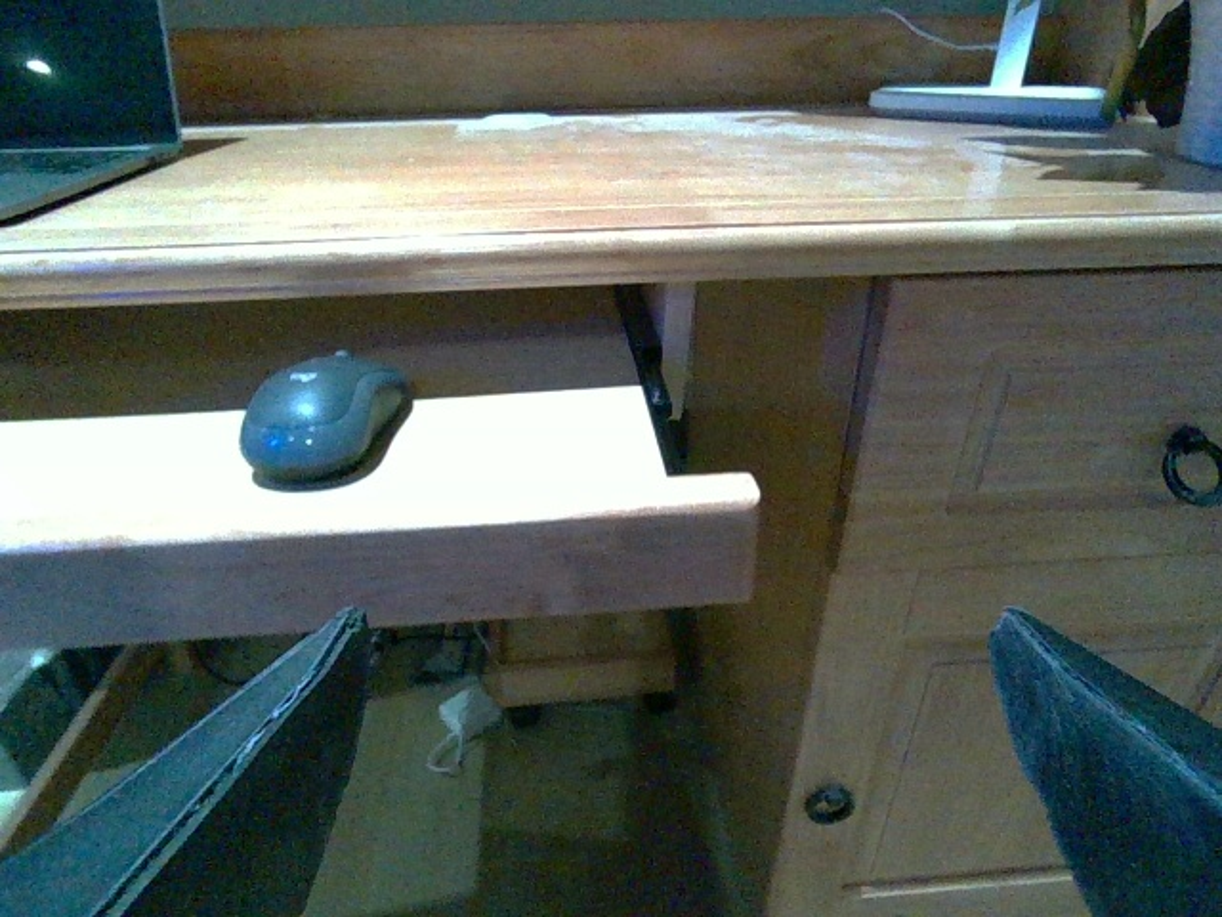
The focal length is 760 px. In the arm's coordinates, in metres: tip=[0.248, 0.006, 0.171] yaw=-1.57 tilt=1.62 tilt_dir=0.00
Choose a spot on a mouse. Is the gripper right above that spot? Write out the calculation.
Mouse: pixel (319, 411)
Spot straight below the gripper: (670, 744)
Offset right in the picture ≈ -0.119 m
Offset up in the picture ≈ 0.184 m
Picture right, in the arm's axes = (cos(yaw), sin(yaw)) = (cos(-1.57), sin(-1.57)) = (0.001, -1.000)
Picture up, in the arm's axes = (-sin(yaw), cos(yaw)) = (1.000, 0.001)
Move = offset right * picture right + offset up * picture up = -0.119 * (0.001, -1.000) + 0.184 * (1.000, 0.001) = (0.184, 0.119) m
Goal = tip + move = (0.248, 0.006) + (0.184, 0.119) = (0.432, 0.125) m
Distance to move = sqrt(0.184^2 + 0.119^2) = 0.219 m
Lined up (within 0.02 m)? 0.219 >= 0.02, so no
